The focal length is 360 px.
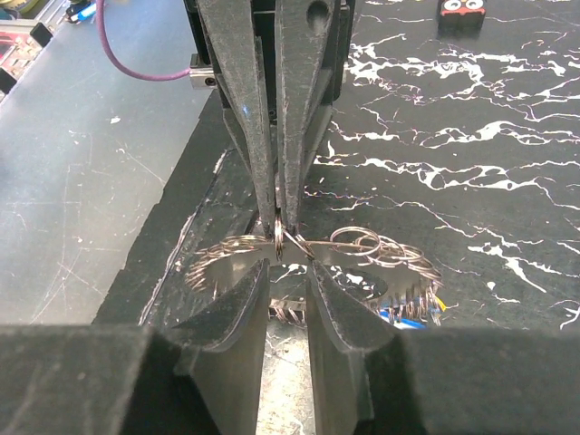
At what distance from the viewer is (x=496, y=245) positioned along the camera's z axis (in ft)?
0.993

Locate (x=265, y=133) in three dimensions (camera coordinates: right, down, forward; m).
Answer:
(-0.009, -0.032, 0.132)

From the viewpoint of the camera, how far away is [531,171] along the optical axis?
1.060 ft

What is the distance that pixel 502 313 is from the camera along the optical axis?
279 millimetres

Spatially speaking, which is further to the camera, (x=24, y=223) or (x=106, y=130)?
(x=106, y=130)

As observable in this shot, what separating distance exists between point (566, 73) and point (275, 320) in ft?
1.253

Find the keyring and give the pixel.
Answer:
(278, 237)

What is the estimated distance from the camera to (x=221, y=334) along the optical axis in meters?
0.072

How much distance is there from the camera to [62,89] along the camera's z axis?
21.59 inches

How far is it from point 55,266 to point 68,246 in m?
0.026

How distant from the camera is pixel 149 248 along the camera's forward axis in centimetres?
38.0

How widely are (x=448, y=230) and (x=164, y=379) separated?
1.043 ft

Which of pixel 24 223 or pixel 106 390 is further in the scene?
pixel 24 223

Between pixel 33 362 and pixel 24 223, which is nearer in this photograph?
pixel 33 362

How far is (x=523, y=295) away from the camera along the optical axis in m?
0.281

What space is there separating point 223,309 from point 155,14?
0.640 meters

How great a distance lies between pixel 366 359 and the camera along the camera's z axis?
43mm

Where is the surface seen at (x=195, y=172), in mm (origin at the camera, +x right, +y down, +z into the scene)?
(-110, -56, 412)
